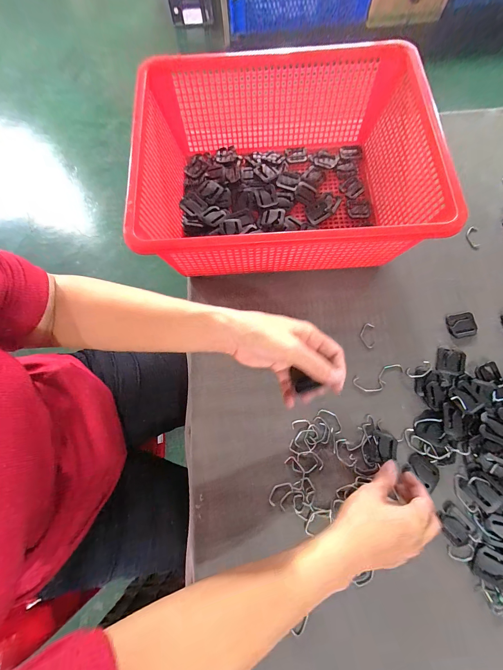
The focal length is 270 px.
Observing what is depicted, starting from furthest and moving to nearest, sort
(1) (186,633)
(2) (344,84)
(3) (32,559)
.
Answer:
1. (2) (344,84)
2. (3) (32,559)
3. (1) (186,633)

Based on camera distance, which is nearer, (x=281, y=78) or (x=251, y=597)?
(x=251, y=597)

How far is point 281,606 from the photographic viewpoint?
22.1 centimetres

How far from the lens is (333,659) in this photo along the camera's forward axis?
30.6 centimetres

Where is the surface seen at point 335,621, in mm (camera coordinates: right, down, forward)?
(101, 345, 320)

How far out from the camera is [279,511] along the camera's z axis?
32.9 centimetres

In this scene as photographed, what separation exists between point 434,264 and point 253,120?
37.2 centimetres

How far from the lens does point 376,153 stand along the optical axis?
17.20 inches

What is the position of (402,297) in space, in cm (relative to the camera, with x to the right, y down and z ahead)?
(22.4, -5.6, 39.4)

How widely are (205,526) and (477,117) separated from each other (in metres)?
0.843

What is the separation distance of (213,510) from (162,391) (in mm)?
225

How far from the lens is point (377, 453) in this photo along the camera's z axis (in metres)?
0.339

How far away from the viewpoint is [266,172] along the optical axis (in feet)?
1.474

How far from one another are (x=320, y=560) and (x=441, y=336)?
0.324 m

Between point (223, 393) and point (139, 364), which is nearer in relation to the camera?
point (223, 393)

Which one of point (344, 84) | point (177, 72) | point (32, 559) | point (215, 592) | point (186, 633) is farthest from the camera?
point (344, 84)

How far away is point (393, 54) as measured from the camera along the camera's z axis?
1.233 ft

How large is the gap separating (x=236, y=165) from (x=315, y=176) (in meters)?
0.139

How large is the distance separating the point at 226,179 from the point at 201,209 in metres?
0.071

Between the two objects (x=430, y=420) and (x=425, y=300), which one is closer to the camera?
(x=430, y=420)

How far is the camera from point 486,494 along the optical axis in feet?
1.048

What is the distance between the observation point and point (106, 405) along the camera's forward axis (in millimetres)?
395

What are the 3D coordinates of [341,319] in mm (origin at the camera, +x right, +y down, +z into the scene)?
(133, -23, 394)
